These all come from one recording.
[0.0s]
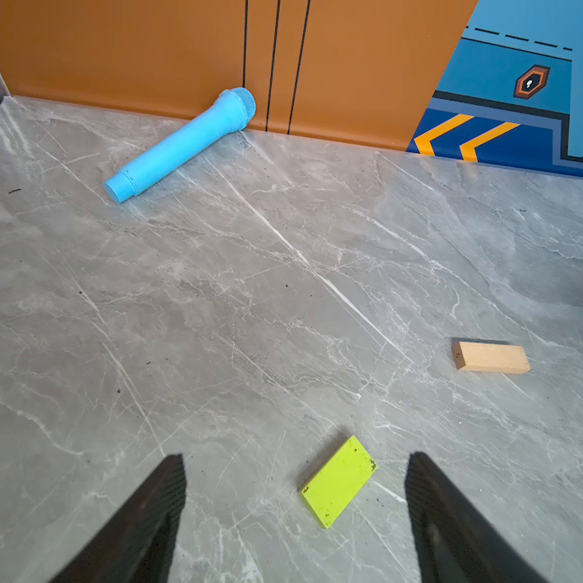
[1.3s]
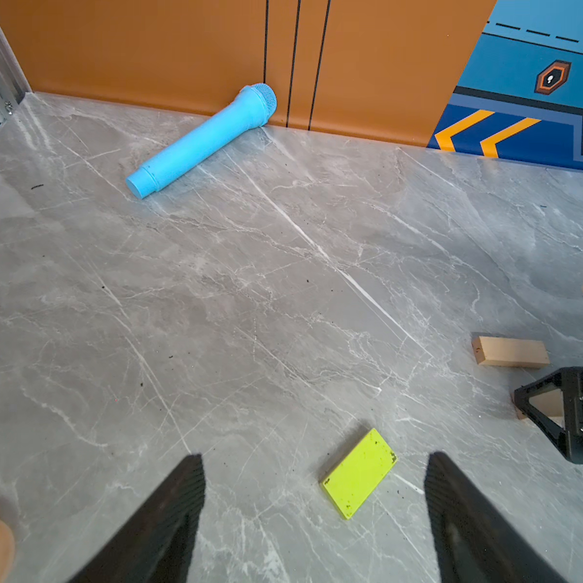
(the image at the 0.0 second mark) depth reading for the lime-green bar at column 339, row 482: 0.255 m
